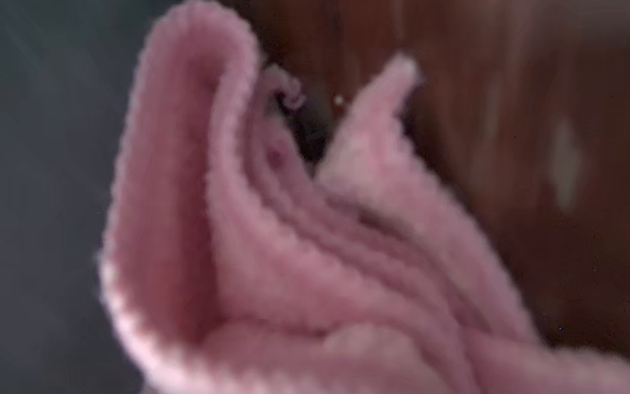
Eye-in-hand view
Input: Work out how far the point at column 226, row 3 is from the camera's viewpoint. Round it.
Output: Roughly 7 centimeters
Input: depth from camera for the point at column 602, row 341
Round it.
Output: Roughly 6 centimeters
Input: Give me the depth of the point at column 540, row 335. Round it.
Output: Roughly 7 centimeters
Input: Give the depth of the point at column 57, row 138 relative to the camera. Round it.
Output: Roughly 6 centimeters
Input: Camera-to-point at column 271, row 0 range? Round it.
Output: Roughly 6 centimeters
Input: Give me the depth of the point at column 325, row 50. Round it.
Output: Roughly 6 centimeters
